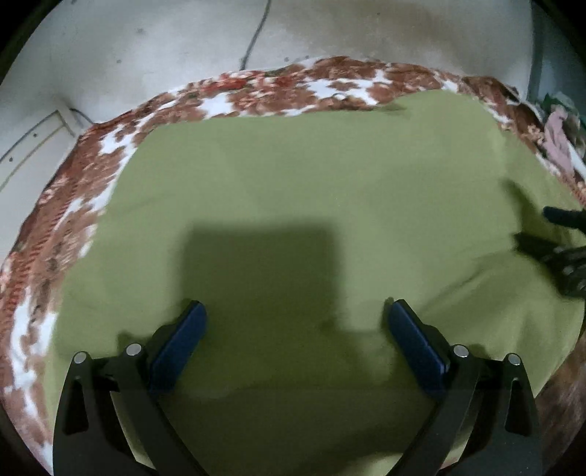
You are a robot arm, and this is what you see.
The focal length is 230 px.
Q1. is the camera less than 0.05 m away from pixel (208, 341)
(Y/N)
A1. N

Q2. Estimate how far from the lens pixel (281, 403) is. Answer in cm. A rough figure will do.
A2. That's 9 cm.

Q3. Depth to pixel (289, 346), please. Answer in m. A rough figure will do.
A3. Roughly 0.10 m from the viewpoint.

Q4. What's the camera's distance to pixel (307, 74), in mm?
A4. It's 511 mm away.

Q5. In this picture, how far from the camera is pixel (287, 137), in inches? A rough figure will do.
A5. 7 in, roughly.

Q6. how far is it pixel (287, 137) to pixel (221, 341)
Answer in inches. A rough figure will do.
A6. 6 in

